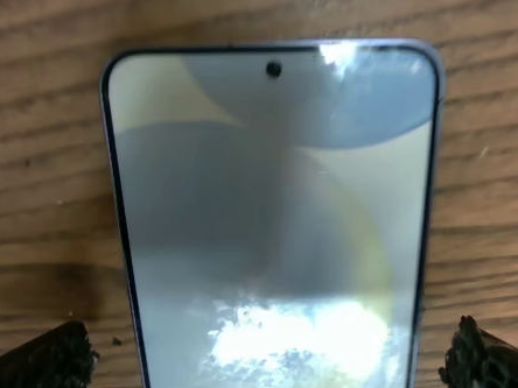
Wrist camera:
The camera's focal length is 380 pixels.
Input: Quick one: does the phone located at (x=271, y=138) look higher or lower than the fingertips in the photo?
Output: higher
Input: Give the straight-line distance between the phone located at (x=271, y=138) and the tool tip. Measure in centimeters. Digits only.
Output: 5.1
